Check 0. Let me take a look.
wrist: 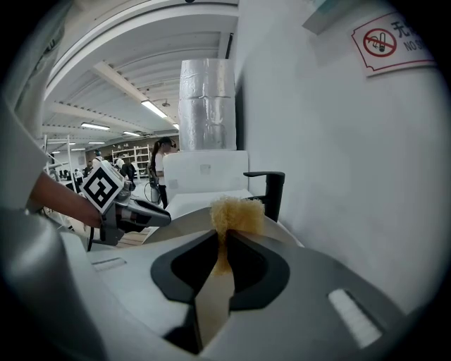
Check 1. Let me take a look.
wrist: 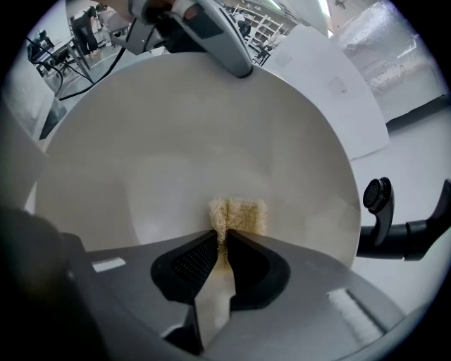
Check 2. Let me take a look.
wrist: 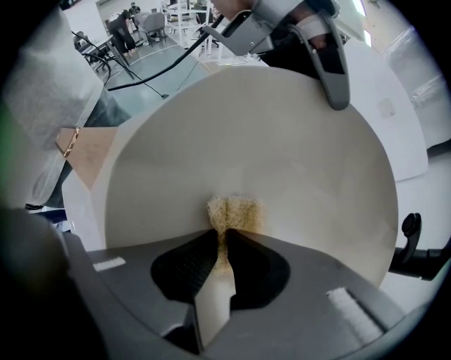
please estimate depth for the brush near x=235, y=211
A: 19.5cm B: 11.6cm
B
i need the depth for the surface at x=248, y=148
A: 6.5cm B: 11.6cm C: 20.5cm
B
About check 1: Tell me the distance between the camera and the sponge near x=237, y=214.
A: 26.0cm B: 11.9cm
B
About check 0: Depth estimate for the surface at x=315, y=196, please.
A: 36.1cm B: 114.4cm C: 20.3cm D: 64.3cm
C
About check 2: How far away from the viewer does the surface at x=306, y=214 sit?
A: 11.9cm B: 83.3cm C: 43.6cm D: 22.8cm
A
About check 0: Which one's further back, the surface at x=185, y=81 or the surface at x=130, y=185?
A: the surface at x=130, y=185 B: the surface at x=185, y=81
B
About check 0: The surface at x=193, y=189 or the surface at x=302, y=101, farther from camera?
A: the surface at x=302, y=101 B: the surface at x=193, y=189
B
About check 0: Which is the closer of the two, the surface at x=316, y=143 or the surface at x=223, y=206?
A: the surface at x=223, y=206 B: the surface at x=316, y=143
A
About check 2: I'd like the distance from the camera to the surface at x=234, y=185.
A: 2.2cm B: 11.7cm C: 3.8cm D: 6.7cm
B
